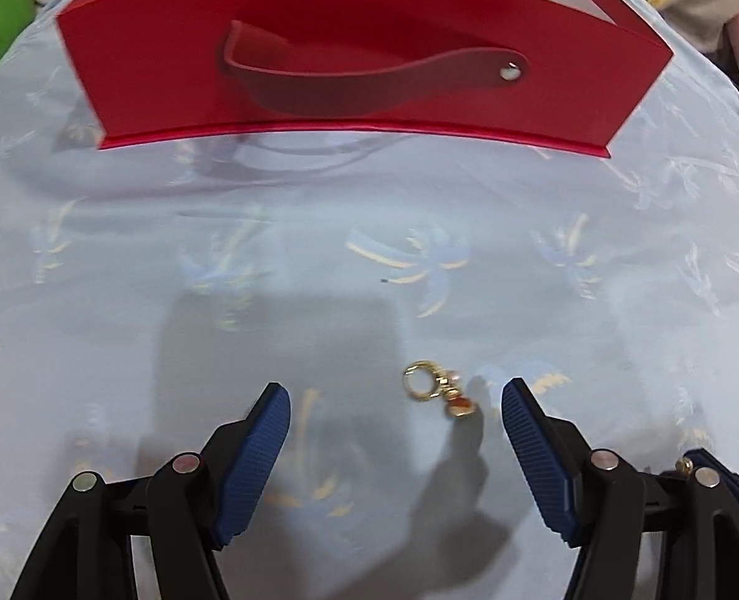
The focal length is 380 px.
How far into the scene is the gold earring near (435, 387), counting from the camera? The depth is 14 centimeters.
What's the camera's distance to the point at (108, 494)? Roughly 7 centimeters.
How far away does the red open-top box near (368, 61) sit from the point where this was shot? The red open-top box near (368, 61) sits about 15 centimeters away.
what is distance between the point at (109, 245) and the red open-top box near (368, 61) approx 15 centimeters
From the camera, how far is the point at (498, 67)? 15 centimeters, roughly.
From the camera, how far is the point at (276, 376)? Maybe 13 centimeters.
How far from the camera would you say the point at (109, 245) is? It's roughly 15 centimeters from the lens.
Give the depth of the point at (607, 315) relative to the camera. 16 centimeters.
